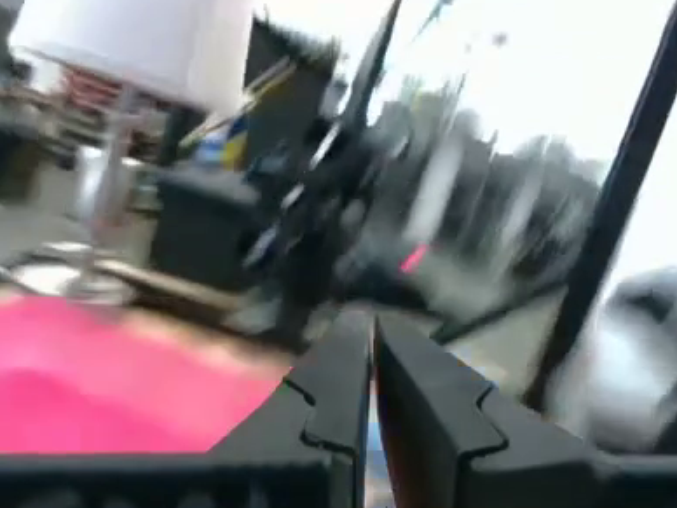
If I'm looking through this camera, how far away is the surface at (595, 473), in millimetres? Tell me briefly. Measured from the camera, the surface at (595, 473) is 37 millimetres away.
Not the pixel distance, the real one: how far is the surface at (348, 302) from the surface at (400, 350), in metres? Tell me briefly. Measured in 3D, the distance from the surface at (348, 302) to the surface at (400, 350) is 0.701 metres.
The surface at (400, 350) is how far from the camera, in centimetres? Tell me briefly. From the viewpoint of this photo, the surface at (400, 350) is 8.8 centimetres away.
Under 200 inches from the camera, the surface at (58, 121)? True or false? True.
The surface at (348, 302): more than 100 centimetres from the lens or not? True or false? False.
